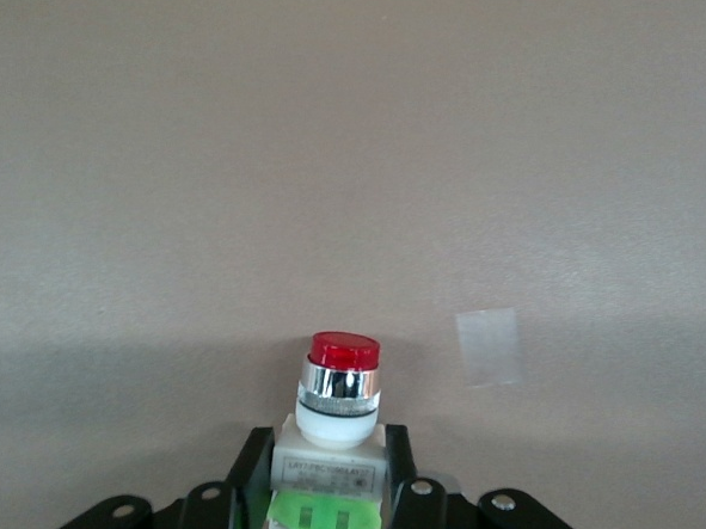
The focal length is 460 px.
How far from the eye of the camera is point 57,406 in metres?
0.17

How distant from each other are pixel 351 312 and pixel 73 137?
5.17 inches

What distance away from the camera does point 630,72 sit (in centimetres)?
19.8

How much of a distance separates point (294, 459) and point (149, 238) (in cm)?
10.2

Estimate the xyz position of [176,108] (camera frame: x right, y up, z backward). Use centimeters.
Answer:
(-7.2, 6.3, -18.9)

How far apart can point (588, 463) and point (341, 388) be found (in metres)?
0.11

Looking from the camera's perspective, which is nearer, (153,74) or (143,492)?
(143,492)

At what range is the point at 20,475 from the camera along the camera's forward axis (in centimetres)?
17.0

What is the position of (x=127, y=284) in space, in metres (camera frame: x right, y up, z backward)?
(-0.088, -0.008, -0.180)

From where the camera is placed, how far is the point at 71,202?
0.18 metres

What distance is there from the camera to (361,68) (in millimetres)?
194

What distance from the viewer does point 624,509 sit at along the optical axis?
6.86 inches

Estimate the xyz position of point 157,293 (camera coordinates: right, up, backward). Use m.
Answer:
(-0.076, -0.011, -0.180)

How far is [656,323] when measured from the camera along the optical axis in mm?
184

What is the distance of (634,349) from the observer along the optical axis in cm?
18.2

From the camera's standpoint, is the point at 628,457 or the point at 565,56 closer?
the point at 628,457

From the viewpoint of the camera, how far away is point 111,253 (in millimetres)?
181

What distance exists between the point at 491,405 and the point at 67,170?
0.627 feet

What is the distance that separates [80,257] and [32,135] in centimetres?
5.4

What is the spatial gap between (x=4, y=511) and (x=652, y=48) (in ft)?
1.04
